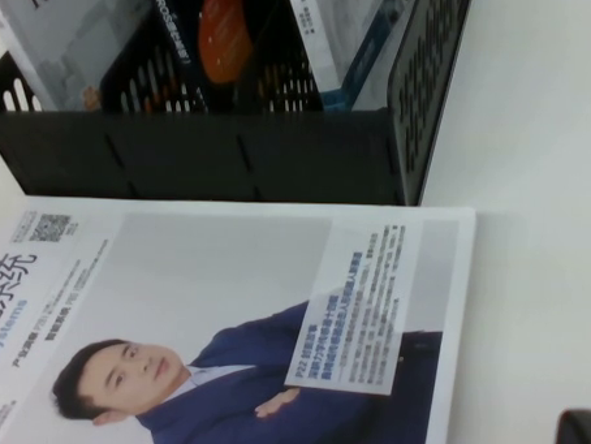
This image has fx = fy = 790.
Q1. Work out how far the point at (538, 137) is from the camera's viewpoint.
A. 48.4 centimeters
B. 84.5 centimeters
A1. A

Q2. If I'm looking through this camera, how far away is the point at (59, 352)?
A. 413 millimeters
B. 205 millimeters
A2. A

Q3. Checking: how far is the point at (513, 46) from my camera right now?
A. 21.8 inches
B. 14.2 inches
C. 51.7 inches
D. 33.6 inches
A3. A

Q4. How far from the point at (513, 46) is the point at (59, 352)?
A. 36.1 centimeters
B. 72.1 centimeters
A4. A

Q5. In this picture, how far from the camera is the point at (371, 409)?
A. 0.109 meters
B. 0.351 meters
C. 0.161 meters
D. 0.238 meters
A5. B

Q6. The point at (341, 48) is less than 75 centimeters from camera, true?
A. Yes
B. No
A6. A

